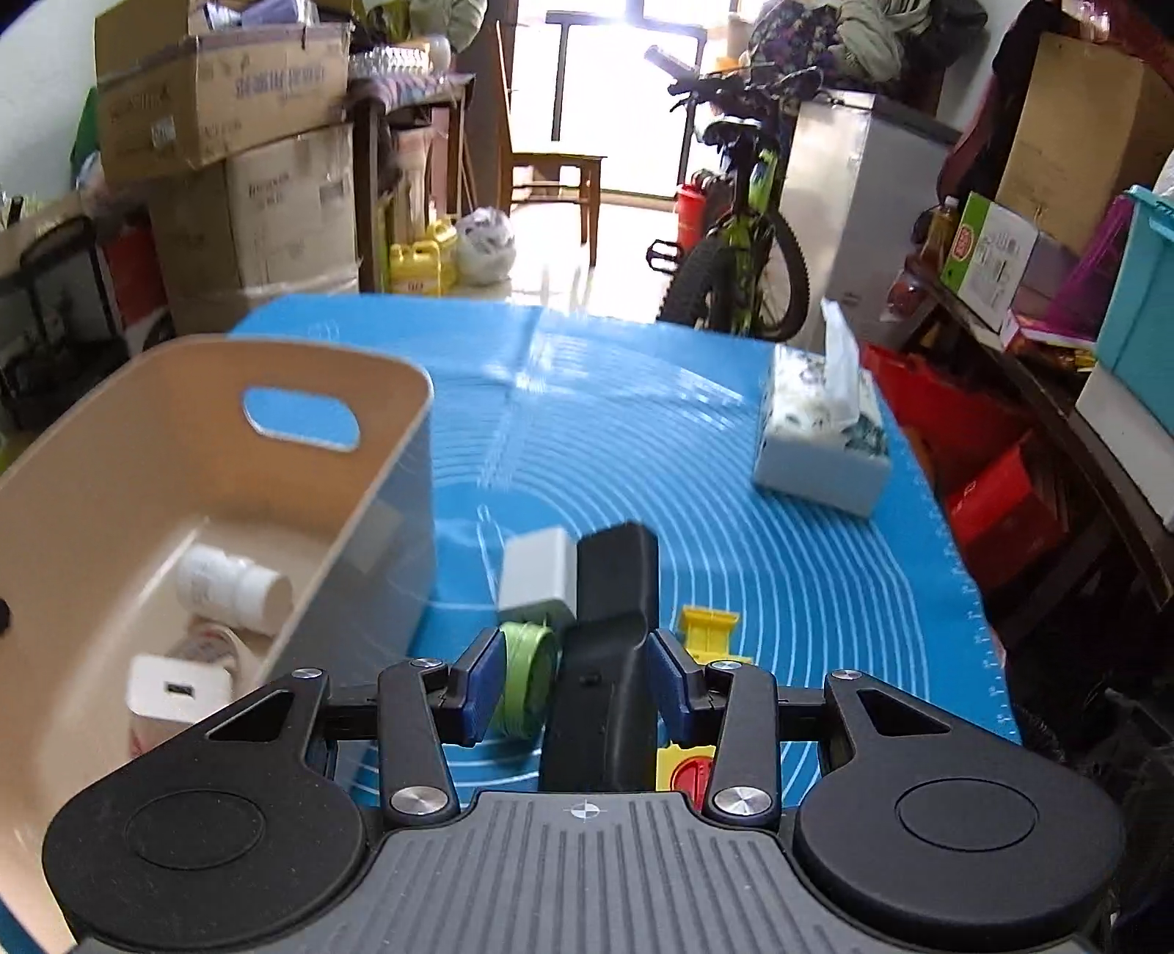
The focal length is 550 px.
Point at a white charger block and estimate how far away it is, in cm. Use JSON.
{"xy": [540, 564], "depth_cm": 26.9}
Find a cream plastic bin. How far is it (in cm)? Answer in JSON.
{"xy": [161, 461], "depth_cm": 25.6}
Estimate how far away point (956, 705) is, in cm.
25.2
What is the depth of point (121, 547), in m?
0.235
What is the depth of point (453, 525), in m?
0.321
